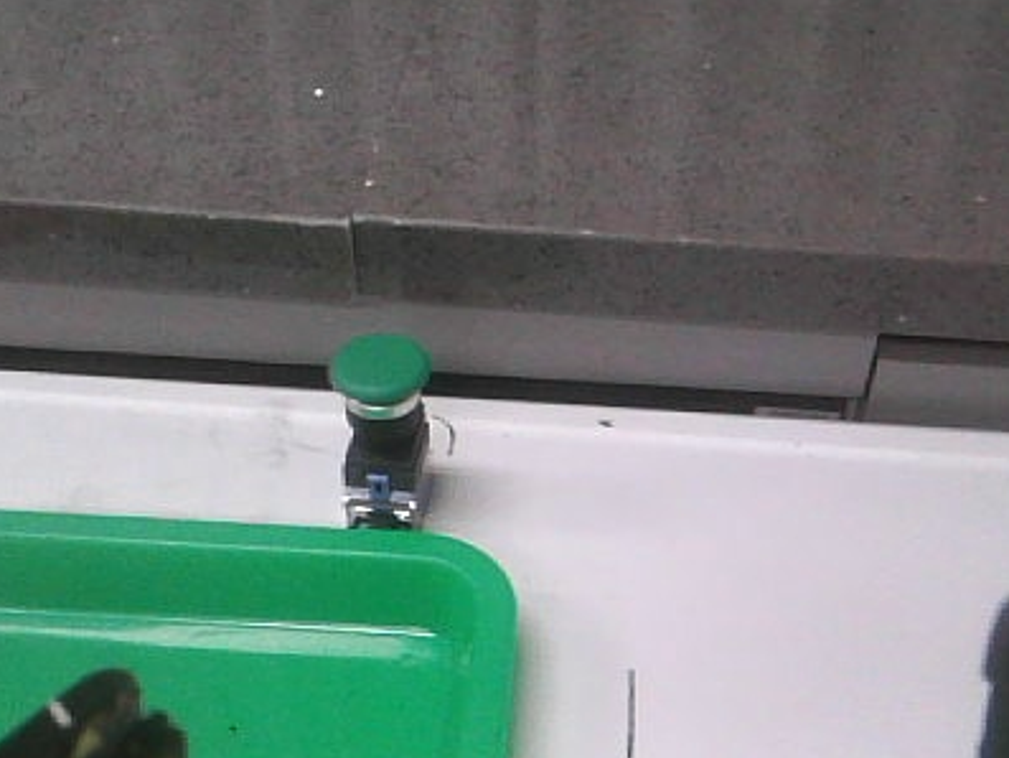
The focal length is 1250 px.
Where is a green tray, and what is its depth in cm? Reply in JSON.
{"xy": [331, 667], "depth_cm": 45.1}
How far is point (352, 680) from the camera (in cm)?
44.8
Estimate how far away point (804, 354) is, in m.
0.555
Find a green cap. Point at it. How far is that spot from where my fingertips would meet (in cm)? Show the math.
Where the fingertips would meet: pixel (578, 752), depth ≈ 11.7 cm
Green cap: pixel (377, 372), depth ≈ 46.7 cm
Forward = object depth - fingertip depth = 46.7 - 11.7 = 35.0 cm
Right of the fingertips ≈ -6.6 cm
Down from the fingertips ≈ -4.5 cm
Total distance = √(forward² + right² + down²) = √(35.0² + (-6.6)² + (-4.5)²) = 35.9 cm
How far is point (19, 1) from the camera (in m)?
0.654
